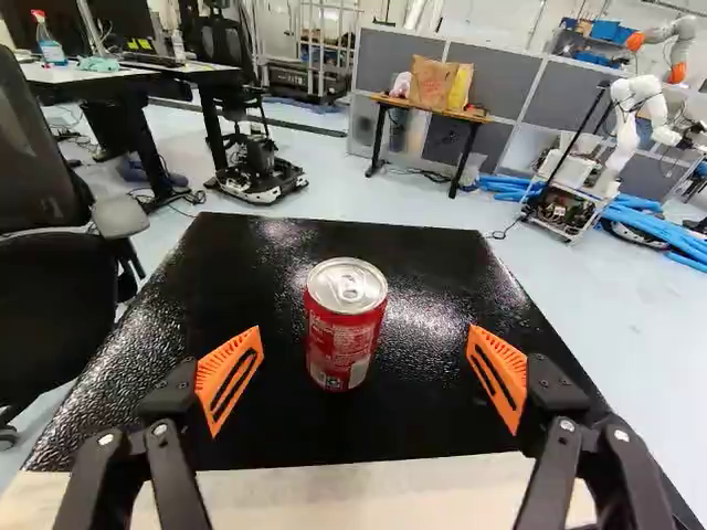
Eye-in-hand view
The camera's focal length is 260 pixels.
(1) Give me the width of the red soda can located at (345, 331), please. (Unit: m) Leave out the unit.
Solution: 0.050
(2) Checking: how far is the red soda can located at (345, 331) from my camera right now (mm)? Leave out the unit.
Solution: 169
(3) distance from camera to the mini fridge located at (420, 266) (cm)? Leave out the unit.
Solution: 37.0
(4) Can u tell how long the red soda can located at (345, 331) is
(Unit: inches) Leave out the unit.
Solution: 4.3
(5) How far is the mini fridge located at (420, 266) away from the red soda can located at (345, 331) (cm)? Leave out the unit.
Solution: 22.7
